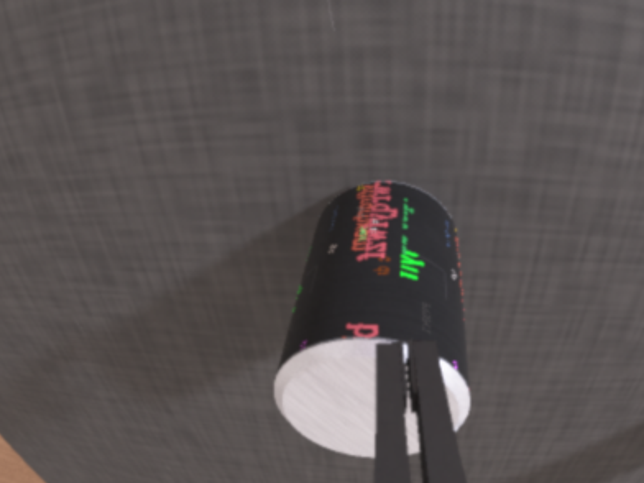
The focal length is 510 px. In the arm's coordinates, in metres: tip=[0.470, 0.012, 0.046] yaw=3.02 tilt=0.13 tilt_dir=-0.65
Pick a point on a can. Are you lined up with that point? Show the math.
Can: pixel (365, 301)
Where the gripper would land: (410, 140)
Offset right in the image ≈ -0.015 m
Offset up in the image ≈ -0.020 m
Image right, in the arm's axes = (cos(yaw), sin(yaw)) = (cos(3.02), sin(3.02)) = (-0.993, 0.121)
Image up, in the arm's axes = (-sin(yaw), cos(yaw)) = (-0.121, -0.993)
Move = offset right * image right + offset up * image up = -0.015 * (-0.993, 0.121) + (-0.020) * (-0.121, -0.993) = (0.017, 0.018) m
New position = tip + move = (0.470, 0.012) + (0.017, 0.018) = (0.487, 0.030) m
Distance to move = sqrt(0.017^2 + 0.018^2) = 0.025 m
Lined up (within 0.02 m)? 0.025 >= 0.02, so no
